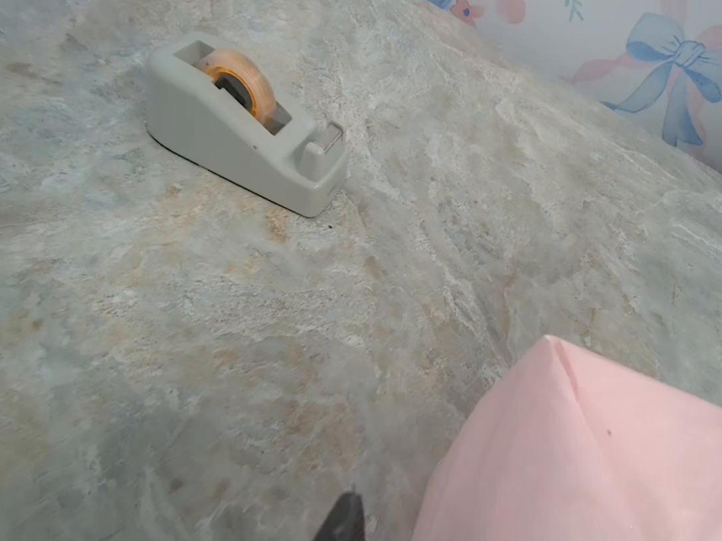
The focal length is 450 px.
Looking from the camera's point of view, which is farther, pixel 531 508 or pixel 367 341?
pixel 367 341

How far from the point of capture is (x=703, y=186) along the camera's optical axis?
45.0 cm

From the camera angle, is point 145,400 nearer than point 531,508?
No

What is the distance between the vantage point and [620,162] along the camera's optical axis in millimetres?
434

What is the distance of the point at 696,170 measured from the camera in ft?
1.528

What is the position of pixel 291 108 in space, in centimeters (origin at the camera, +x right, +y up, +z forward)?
(-4.2, 9.7, 29.7)

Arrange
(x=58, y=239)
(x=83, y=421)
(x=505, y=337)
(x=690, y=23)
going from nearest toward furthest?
1. (x=83, y=421)
2. (x=58, y=239)
3. (x=505, y=337)
4. (x=690, y=23)

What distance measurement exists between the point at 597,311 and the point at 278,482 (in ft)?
0.793

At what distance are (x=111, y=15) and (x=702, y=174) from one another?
23.55 inches

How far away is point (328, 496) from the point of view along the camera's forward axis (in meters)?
0.213

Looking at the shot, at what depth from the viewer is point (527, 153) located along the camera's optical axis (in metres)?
0.402

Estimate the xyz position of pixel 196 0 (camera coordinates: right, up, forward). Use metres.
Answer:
(-0.133, 0.213, 0.402)

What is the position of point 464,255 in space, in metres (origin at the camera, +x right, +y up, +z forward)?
(0.075, 0.010, 0.312)

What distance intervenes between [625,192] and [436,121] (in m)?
0.202

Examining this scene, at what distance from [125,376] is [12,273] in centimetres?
7.3

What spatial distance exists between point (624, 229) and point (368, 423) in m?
0.294

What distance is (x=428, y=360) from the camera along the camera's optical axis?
0.854 feet

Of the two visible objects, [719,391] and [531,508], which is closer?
[531,508]

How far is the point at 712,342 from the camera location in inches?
12.60

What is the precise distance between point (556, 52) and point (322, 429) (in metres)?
0.527

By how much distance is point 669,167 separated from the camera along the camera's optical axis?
452 mm

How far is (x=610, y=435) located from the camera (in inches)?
4.11

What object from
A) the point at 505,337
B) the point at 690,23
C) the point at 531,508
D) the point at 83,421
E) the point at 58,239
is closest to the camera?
the point at 531,508
